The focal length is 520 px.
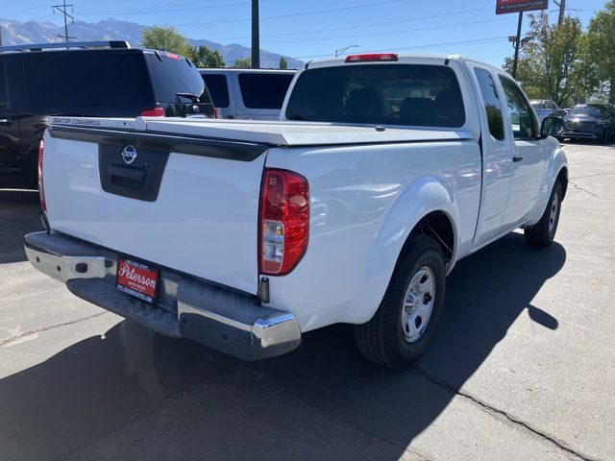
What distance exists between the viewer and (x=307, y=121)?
4.69 metres

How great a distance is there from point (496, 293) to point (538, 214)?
1.36 meters

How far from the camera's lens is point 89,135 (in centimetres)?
297

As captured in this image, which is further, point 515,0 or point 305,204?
point 515,0

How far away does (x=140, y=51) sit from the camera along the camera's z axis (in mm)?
6766

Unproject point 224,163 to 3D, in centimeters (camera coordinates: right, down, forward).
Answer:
(-38, -30, 234)

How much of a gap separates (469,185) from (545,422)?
1.60 m

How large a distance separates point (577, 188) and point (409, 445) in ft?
32.8

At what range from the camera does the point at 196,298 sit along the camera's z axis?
2447mm

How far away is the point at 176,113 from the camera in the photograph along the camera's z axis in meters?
6.91

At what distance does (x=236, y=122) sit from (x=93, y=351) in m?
1.86

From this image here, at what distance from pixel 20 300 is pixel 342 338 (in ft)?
8.92

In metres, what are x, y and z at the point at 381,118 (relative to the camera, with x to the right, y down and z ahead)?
(0.62, -0.93, 4.32)

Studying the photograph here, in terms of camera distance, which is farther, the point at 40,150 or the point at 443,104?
the point at 443,104

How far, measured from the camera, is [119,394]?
2973 millimetres

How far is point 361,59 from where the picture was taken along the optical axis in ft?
14.5

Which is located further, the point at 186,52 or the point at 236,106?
the point at 186,52

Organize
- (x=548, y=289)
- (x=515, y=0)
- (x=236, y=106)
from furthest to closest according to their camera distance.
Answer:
(x=515, y=0), (x=236, y=106), (x=548, y=289)

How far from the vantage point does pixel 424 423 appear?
2.80 metres

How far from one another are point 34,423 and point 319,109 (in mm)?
3288

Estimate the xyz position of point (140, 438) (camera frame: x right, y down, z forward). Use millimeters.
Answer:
(-839, 1047, 2605)

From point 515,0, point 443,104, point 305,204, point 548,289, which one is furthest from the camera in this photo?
point 515,0

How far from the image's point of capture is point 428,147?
312cm
